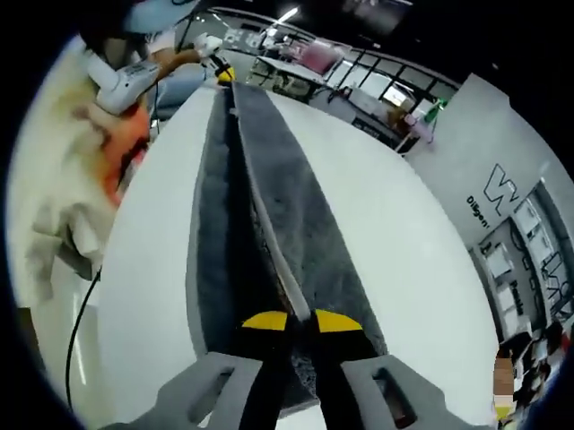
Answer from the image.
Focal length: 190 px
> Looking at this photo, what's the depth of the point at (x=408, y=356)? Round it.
18 centimeters
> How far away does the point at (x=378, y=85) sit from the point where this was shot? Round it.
354 centimeters
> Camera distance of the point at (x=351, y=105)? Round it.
202 centimeters
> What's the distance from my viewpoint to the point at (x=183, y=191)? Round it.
19 centimeters
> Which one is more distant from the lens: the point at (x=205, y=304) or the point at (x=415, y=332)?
the point at (x=415, y=332)
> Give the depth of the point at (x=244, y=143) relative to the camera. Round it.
26 centimeters
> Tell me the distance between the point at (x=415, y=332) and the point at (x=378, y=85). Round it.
528 centimeters
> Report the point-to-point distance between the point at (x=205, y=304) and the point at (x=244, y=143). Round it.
23 centimeters
